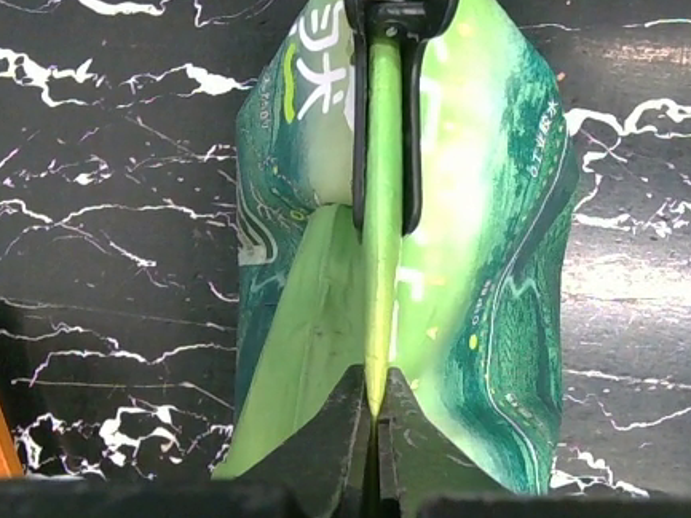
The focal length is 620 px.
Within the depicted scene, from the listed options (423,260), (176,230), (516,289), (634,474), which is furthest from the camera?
(176,230)

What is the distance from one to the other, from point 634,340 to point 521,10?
176mm

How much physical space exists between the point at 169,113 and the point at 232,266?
88 millimetres

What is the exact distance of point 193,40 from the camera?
1.114 feet

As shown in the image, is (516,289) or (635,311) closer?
(516,289)

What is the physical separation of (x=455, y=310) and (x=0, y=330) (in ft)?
0.89

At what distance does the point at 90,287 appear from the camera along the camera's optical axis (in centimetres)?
33.4

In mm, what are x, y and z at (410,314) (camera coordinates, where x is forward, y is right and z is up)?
(161, 17, -15)

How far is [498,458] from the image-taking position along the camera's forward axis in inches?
6.70

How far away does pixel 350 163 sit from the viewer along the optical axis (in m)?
0.17

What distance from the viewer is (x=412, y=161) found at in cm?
14.8

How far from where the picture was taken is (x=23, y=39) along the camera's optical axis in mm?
351

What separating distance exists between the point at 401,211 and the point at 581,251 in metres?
0.19

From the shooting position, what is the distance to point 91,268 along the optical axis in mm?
335

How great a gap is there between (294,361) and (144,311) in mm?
189

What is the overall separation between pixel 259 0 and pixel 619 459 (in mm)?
299

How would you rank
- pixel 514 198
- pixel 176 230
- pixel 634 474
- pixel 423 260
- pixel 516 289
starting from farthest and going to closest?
pixel 176 230 > pixel 634 474 > pixel 516 289 > pixel 514 198 > pixel 423 260

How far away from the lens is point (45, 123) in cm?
34.5

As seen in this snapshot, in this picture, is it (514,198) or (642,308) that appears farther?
(642,308)

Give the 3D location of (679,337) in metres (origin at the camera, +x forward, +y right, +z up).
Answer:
(0.295, 0.165, -0.039)

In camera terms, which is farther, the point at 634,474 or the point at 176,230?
the point at 176,230

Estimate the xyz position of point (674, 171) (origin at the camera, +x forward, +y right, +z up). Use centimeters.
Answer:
(30.3, 16.4, 4.4)

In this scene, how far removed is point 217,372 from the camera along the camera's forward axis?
1.055 feet
